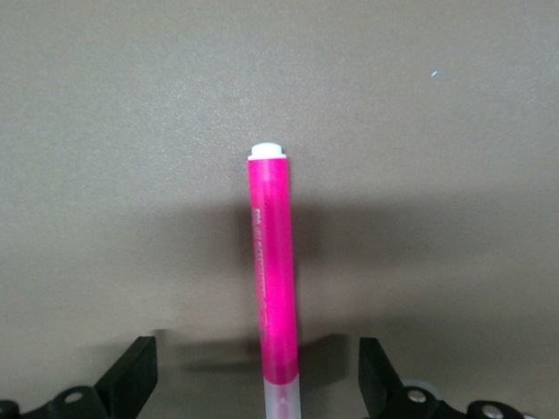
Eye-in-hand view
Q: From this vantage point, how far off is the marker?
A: 13.5 cm.
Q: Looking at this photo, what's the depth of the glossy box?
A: I can't spot any glossy box.
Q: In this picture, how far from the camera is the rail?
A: I can't tell, because I don't see any rail.
